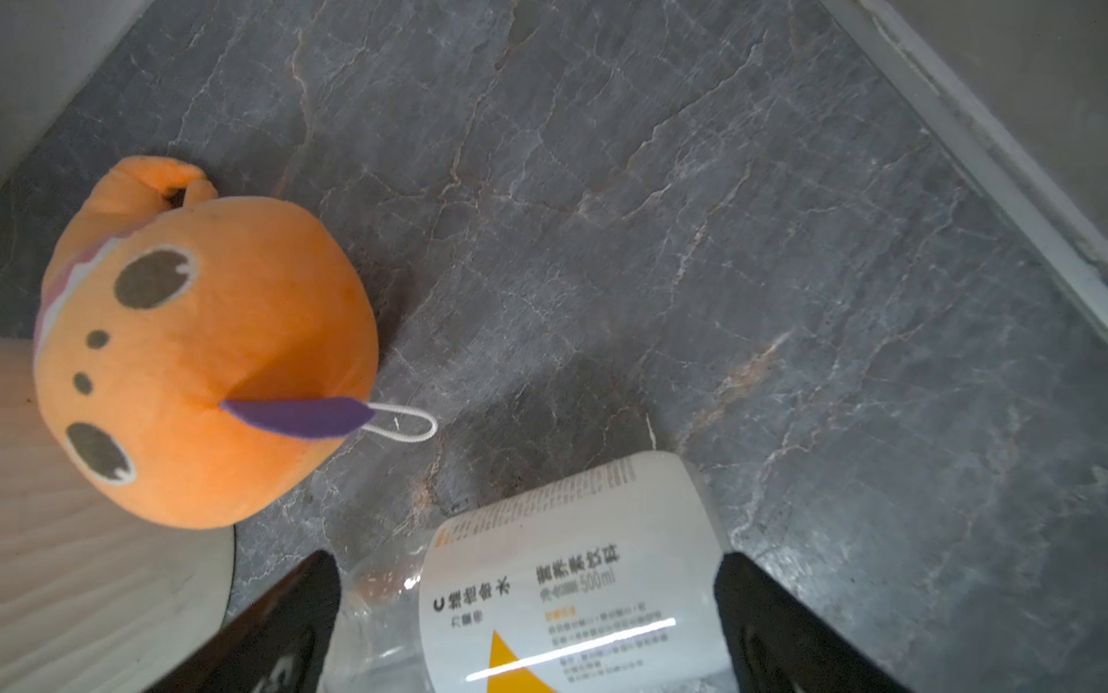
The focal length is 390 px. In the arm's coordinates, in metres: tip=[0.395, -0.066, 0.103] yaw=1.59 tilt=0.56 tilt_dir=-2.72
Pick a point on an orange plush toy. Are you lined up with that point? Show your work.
Orange plush toy: at (205, 330)
Where the gripper would land: (553, 505)
Offset right in the picture ≈ -0.098 m
Offset up in the picture ≈ 0.057 m
Picture right, in the arm's axes = (cos(yaw), sin(yaw)) = (cos(1.59), sin(1.59)) = (-0.019, 1.000)
Picture up, in the arm's axes = (-sin(yaw), cos(yaw)) = (-1.000, -0.019)
Move = offset right * picture right + offset up * picture up = -0.098 * (-0.019, 1.000) + 0.057 * (-1.000, -0.019) = (-0.055, -0.099) m
Target = tip + move = (0.395, -0.066) + (-0.055, -0.099) = (0.340, -0.165) m
Distance to move = sqrt((-0.055)^2 + (-0.099)^2) = 0.113 m
Lined up (within 0.02 m)? 0.113 >= 0.02, so no
